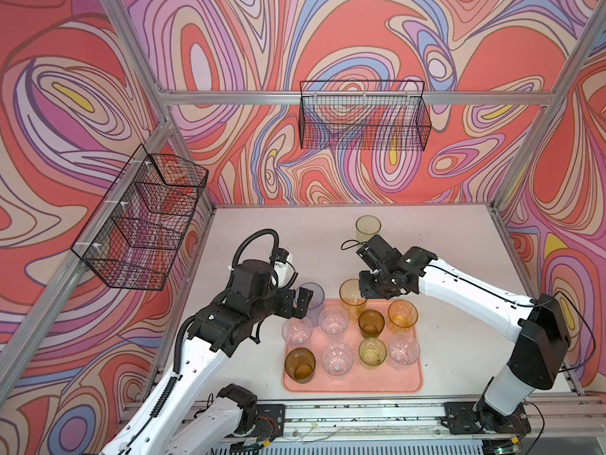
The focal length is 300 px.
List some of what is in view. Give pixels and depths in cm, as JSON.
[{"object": "tall pale blue cup", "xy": [313, 314], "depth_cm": 84.9}, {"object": "clear cup", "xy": [403, 349], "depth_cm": 85.4}, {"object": "short yellow cup", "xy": [402, 315], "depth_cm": 92.1}, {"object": "short bright green cup", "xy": [372, 351], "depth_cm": 85.1}, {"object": "clear cup", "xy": [297, 332], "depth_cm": 88.4}, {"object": "pink plastic tray", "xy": [342, 356], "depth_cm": 83.1}]
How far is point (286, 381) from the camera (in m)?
0.80
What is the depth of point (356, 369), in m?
0.83
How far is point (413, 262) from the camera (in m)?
0.58
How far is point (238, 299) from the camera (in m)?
0.54
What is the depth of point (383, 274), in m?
0.66
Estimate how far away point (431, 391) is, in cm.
79.5
